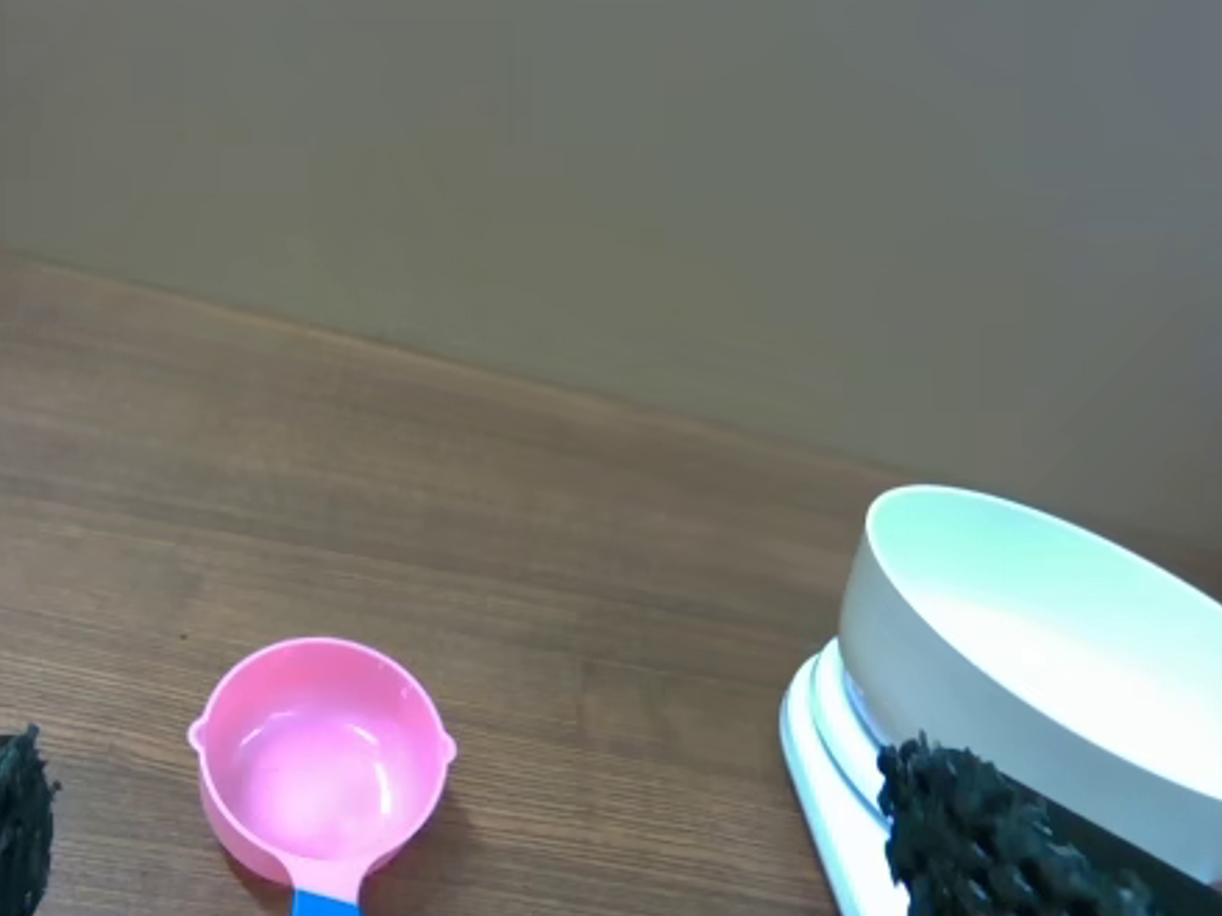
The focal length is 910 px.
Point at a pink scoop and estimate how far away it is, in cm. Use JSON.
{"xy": [318, 764], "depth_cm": 29.7}
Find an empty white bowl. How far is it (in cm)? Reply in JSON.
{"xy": [1114, 694], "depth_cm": 36.2}
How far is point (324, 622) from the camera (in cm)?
36.7
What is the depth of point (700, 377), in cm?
63.2
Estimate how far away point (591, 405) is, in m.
0.62
